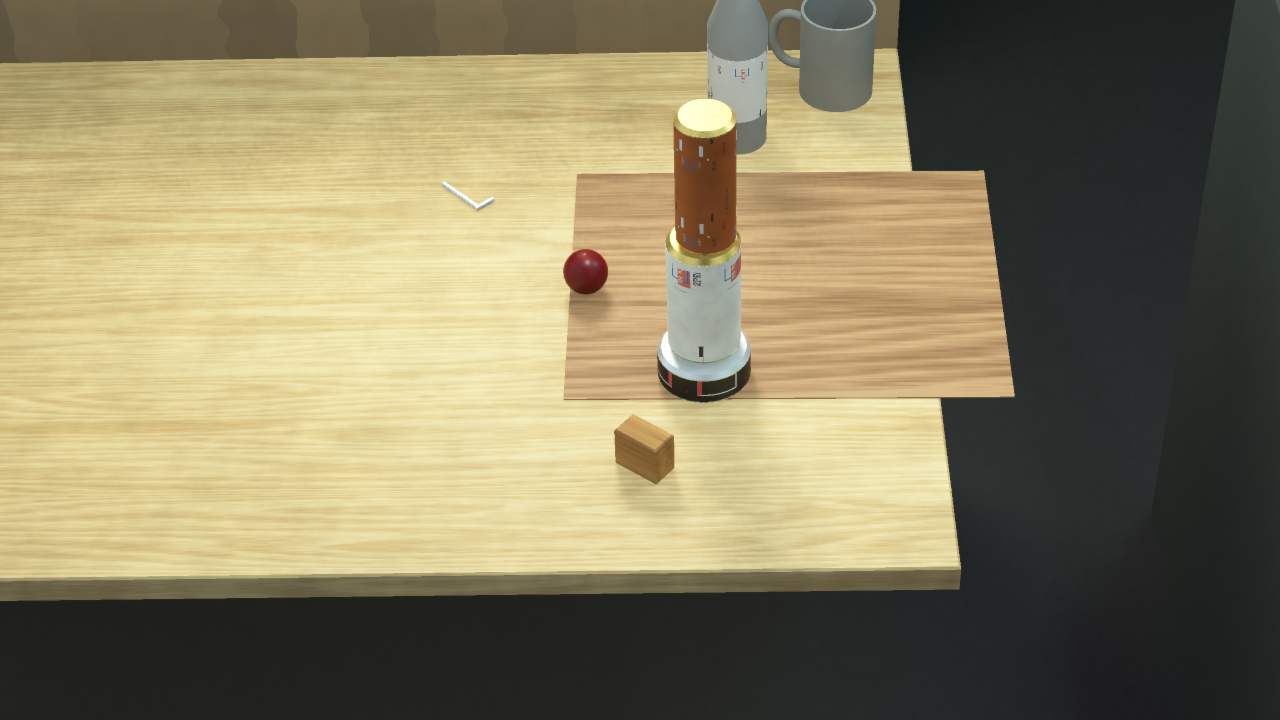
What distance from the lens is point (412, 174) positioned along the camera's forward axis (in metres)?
2.499

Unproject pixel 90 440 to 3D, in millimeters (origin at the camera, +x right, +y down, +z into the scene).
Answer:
(-492, 72, 2223)

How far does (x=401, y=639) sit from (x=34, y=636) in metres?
0.448

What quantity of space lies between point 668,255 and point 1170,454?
3.473 ft

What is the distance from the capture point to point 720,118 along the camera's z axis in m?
2.069

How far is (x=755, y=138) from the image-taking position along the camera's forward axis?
8.213ft

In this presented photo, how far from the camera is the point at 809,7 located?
2.543 metres

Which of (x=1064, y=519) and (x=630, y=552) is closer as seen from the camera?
(x=630, y=552)

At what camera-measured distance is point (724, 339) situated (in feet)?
7.242

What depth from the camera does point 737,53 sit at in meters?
2.426

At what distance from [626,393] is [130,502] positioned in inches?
17.74

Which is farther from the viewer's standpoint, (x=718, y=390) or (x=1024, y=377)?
(x=1024, y=377)

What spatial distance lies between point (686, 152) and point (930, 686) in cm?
105.8

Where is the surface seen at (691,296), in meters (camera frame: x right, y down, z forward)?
(0.045, -0.056, 2.169)

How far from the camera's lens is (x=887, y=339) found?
7.531ft

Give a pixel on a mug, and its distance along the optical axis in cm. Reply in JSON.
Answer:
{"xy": [832, 52], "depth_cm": 250.9}

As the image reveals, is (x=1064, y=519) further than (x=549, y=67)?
Yes

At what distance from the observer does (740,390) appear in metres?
2.242
